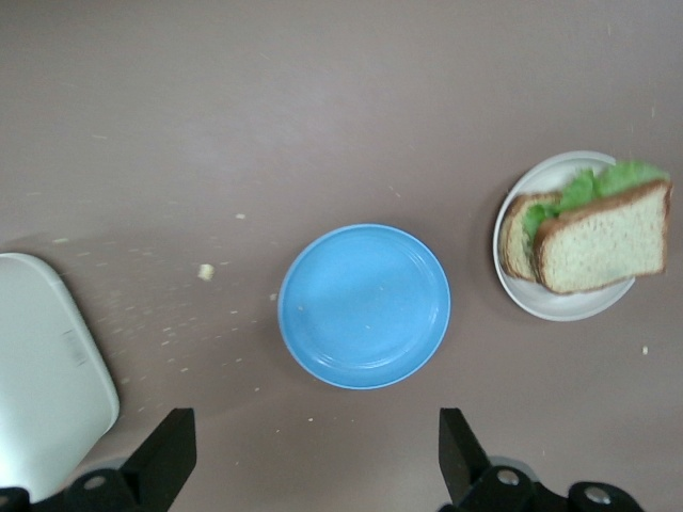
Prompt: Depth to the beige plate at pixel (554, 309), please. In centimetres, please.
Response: 51.0 cm

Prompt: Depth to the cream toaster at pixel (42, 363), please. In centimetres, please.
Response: 38.0 cm

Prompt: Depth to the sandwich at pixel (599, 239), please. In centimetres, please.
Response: 43.8 cm

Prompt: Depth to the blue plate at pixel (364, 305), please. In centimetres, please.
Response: 49.1 cm

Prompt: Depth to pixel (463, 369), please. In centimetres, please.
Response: 52.6 cm

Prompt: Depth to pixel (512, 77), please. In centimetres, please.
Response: 46.0 cm

